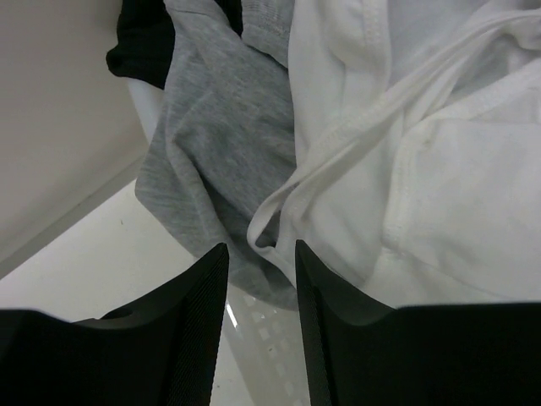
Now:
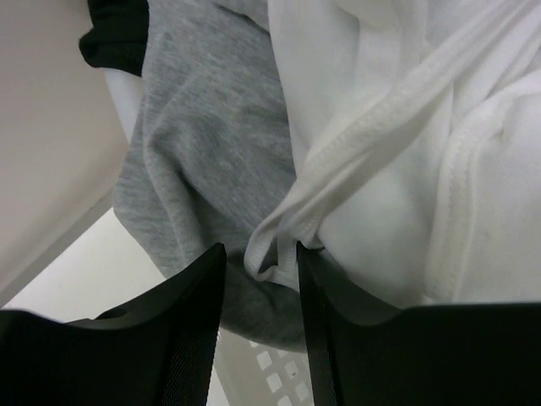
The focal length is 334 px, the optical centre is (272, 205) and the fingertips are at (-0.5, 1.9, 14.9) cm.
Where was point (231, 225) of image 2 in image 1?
[233, 210]
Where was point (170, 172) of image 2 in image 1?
[190, 162]
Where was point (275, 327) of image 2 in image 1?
[268, 291]
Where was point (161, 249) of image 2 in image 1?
[181, 220]
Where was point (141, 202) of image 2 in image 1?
[162, 185]
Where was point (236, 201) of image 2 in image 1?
[238, 190]
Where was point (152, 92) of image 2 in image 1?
[175, 101]
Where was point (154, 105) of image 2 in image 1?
[175, 111]
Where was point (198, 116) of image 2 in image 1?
[211, 122]
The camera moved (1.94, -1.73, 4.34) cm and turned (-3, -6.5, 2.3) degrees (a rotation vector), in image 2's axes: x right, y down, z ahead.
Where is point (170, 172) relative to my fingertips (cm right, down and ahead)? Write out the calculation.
In image 1: (190, 162)
Lens distortion: small
With the camera's turn undone = (190, 162) rotated by (3, 6.5, -2.3) degrees = (227, 148)
Shift in x = 227 - 170 = 57 px
Pixels from centre = 227 - 272 = -45 px
Depth = (focal length * move right - pixels from centre * move ahead) / shift = (334 * 1.94 - (-45) * 4.34) / 57 = (647.96 - (-195.3)) / 57 = 843.26 / 57 = 14.8 cm
Right of the camera = (x - centre x) * depth / focal length = (170 - 272) * 14.8 / 334 = -4.5 cm
Down from the camera = (y - centre y) * depth / focal length = (172 - 205) * 14.8 / 334 = -1.5 cm
From the fingertips = (right, down, depth) - fingertips = (-4.5, -1.5, 14.8) - (-0.5, 1.9, 14.9) = (-4.0, -3.4, -0.1) cm
If I closed now, would that point be between the fingertips? no
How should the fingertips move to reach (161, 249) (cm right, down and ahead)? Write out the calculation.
In image 1: (181, 220)
Lens distortion: small
With the camera's turn undone = (181, 220) rotated by (3, 6.5, -2.3) degrees = (221, 205)
Shift in x = 221 - 161 = 60 px
Pixels from centre = 221 - 272 = -51 px
Depth = (focal length * move right - pixels from centre * move ahead) / shift = (334 * 1.94 - (-51) * 4.34) / 60 = (647.96 - (-221.34)) / 60 = 869.3 / 60 = 14.5 cm
Right of the camera = (x - centre x) * depth / focal length = (161 - 272) * 14.5 / 334 = -4.8 cm
Down from the camera = (y - centre y) * depth / focal length = (249 - 205) * 14.5 / 334 = 1.9 cm
From the fingertips = (right, down, depth) - fingertips = (-4.8, 1.9, 14.5) - (-0.5, 1.9, 14.9) = (-4.3, 0.0, -0.4) cm
If I closed now, would that point be between the fingertips? maybe
